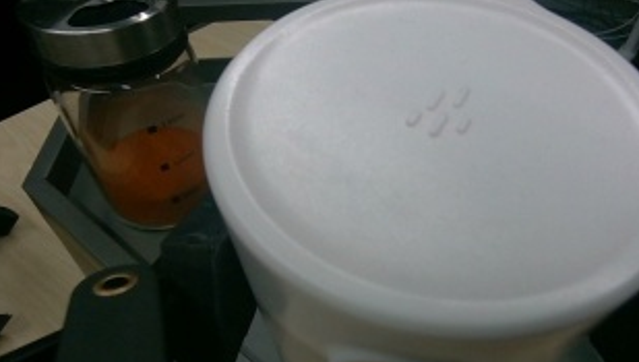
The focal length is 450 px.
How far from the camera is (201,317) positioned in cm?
7.4

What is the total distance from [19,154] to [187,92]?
279 millimetres

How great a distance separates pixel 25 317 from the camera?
0.309m

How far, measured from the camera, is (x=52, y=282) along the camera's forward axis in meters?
0.327

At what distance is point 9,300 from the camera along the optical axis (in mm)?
318

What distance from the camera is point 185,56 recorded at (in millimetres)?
219

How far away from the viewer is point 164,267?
7.3 centimetres

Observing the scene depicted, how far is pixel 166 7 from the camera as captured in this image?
200 mm

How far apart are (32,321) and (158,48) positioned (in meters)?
0.213

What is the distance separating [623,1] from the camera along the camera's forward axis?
1.928 m

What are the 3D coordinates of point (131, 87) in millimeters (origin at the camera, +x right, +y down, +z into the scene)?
(-82, -41, 203)

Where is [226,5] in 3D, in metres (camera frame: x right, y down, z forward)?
(-0.106, -0.204, 0.524)

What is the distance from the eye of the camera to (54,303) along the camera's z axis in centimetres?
31.5

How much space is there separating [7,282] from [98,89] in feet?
0.669

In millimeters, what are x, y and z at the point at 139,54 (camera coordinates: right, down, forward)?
(-76, -54, 197)
